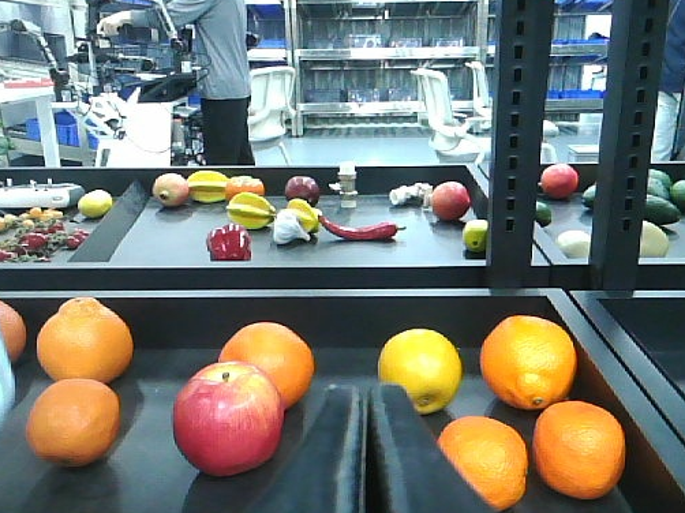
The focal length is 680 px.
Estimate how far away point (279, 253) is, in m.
1.17
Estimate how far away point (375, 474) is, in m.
0.10
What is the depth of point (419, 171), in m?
1.52
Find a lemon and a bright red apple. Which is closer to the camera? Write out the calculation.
Lemon: pixel (419, 359), depth ~ 65.3 cm
Bright red apple: pixel (228, 414), depth ~ 55.8 cm
Depths: 55.8 < 65.3
Closer: bright red apple
